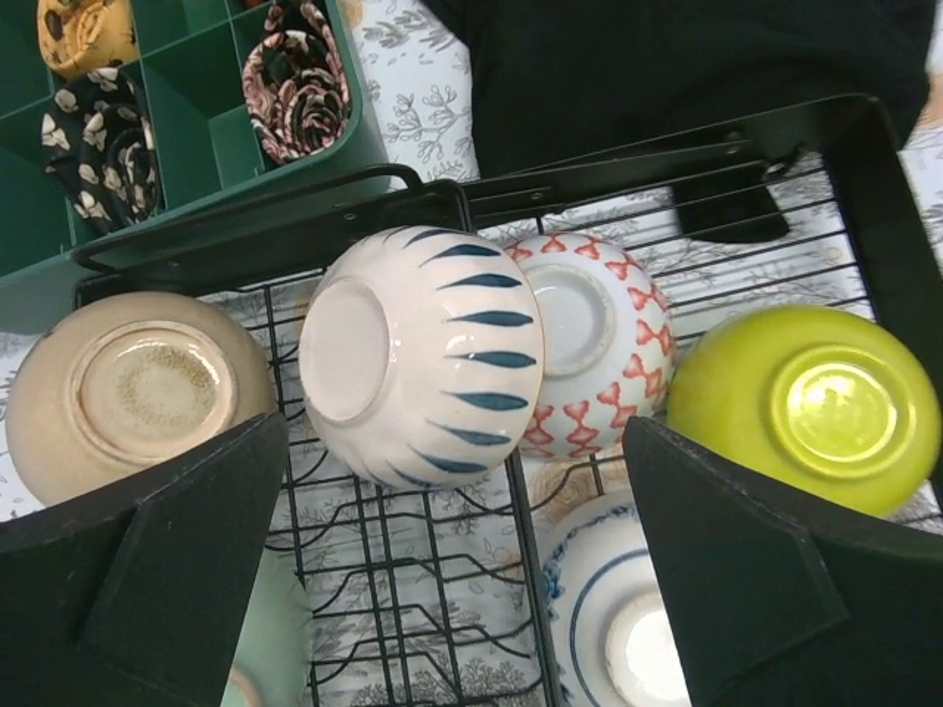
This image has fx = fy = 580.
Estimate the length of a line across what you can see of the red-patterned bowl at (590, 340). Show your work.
Real size ≈ 10.1 cm
Edge pixels: (587, 234), (600, 449)
Size in the image = √((600 - 587)² + (449 - 234)²) = 215 px
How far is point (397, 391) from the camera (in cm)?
19.9
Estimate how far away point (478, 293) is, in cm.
20.3
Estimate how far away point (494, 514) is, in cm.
31.9
